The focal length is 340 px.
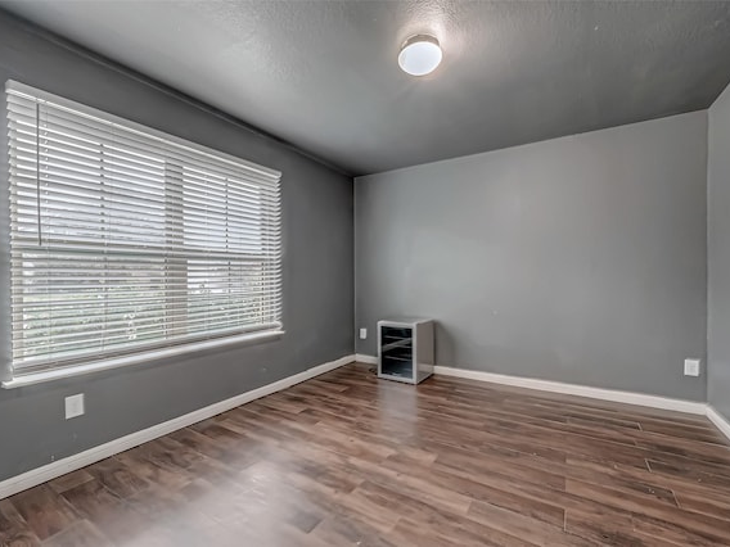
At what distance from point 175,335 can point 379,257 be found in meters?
2.43

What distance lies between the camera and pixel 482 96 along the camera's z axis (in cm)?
246

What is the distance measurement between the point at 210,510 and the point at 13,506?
0.94 meters

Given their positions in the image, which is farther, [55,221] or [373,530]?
[55,221]

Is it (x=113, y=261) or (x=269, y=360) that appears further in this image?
(x=269, y=360)

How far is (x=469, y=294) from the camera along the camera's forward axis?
3.65 metres

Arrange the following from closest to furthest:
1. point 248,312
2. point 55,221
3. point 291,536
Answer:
1. point 291,536
2. point 55,221
3. point 248,312

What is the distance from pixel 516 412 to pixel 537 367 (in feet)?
2.45

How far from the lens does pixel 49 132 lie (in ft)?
5.97

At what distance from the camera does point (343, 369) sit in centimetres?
400

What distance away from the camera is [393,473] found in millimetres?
1910

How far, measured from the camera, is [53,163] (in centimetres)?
183

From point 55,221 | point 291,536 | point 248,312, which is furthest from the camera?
point 248,312

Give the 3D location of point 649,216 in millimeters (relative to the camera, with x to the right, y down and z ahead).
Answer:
(2326, -468, 2888)

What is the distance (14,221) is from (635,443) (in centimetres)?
381

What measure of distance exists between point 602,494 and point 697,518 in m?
0.35

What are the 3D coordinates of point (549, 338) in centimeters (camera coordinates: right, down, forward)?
(172, 61, 327)

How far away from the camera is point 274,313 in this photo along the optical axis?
3270 mm

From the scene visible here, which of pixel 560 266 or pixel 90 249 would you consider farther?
pixel 560 266

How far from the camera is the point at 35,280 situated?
5.79 feet

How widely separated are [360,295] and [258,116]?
2364 mm

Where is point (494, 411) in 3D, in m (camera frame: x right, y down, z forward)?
(1.03, 1.10, 2.78)

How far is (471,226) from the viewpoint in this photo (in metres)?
3.64
